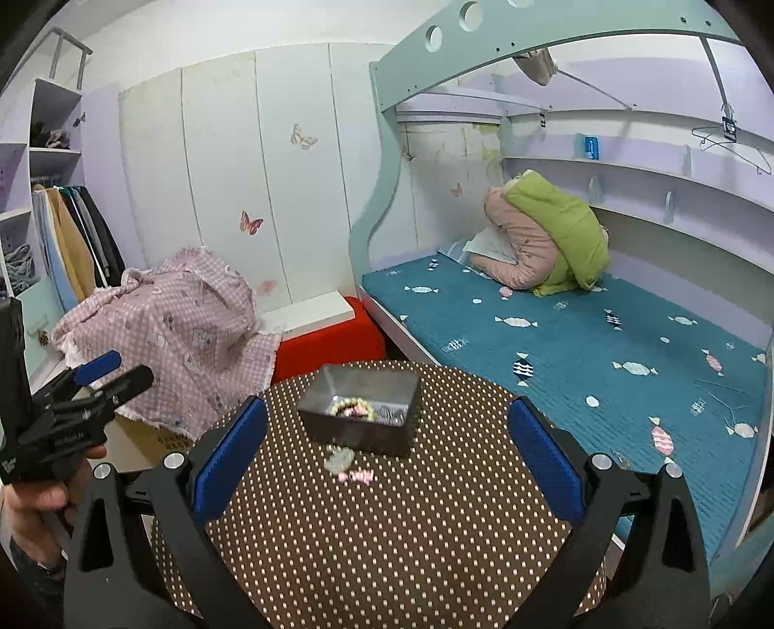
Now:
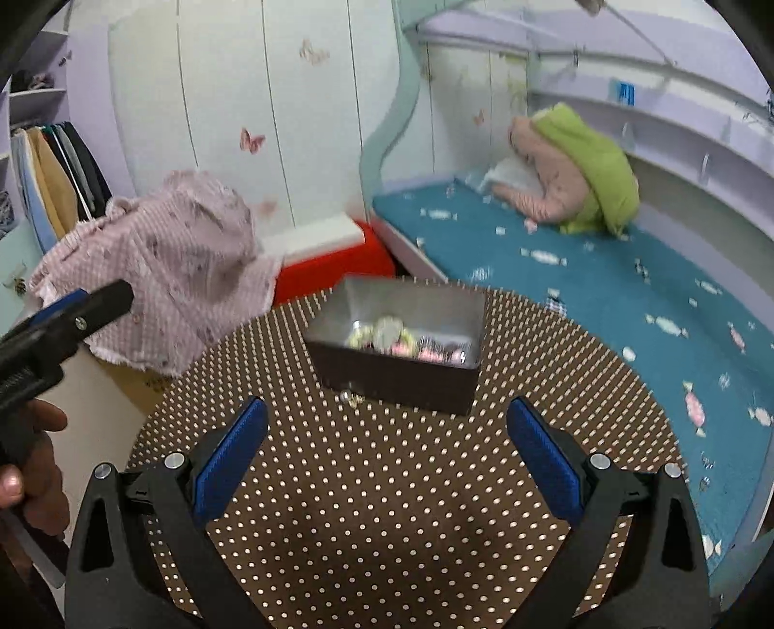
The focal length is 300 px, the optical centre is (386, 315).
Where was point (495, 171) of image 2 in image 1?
[473, 242]
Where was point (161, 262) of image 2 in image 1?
[177, 336]
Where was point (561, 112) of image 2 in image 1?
[530, 179]
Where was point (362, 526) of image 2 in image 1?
[334, 528]
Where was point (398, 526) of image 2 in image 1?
[357, 528]
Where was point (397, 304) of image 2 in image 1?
[362, 383]
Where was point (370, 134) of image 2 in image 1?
[357, 216]
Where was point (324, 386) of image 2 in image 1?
[312, 440]
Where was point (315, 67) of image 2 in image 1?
[305, 151]
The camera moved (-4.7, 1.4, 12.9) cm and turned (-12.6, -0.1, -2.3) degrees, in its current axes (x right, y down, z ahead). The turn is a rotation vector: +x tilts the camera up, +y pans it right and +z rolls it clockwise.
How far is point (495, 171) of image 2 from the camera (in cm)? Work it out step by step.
Same point in image 1: (473, 242)
Lens distortion: too large to triangulate
Depth ≈ 126.3 cm
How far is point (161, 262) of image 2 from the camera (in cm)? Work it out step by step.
Same point in image 1: (177, 336)
Lens distortion: too large to triangulate
Depth ≈ 63.3 cm
